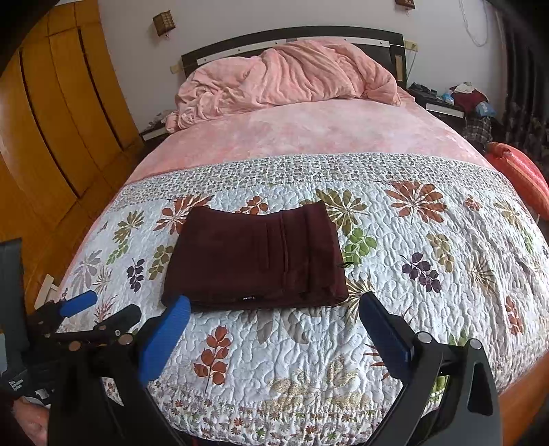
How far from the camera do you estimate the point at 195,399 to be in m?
0.227

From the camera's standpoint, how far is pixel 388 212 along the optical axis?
412mm

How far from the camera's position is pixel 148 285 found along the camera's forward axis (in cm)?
38.7

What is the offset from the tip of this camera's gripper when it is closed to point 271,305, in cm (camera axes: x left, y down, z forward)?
(0.5, 6.9, 16.7)

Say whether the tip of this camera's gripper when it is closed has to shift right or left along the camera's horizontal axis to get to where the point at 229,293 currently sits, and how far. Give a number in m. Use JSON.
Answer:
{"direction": "left", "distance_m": 0.065}

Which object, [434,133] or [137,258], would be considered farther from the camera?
[434,133]

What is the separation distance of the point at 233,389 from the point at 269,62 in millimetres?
1487

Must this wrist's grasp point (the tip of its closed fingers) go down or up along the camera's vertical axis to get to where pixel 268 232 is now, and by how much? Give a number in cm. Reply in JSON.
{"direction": "up", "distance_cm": 3.9}

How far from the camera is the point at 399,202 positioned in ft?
1.385

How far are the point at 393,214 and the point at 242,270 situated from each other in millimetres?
336

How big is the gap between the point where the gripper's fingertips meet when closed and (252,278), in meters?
0.175

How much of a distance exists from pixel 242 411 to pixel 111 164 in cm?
224.5

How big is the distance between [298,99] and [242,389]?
52.41 inches

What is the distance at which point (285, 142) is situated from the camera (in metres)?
0.712

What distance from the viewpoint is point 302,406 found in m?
0.209

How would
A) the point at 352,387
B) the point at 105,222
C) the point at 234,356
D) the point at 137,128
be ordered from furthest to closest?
the point at 137,128 > the point at 105,222 > the point at 234,356 > the point at 352,387

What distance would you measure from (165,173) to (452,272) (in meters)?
0.935

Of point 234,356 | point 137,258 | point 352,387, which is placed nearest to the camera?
point 352,387

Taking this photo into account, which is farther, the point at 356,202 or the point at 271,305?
the point at 356,202

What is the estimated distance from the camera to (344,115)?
855mm

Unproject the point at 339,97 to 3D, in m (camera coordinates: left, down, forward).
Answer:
(-0.405, -0.855, 1.068)

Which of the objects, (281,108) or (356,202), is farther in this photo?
(281,108)

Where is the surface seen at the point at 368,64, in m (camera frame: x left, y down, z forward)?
(-0.593, -1.065, 0.899)

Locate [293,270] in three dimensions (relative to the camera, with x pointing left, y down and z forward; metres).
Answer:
(-0.026, 0.051, 0.291)

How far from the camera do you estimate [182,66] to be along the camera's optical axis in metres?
1.377

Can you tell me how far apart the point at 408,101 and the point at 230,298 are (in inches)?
63.71

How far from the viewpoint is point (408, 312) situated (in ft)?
0.885
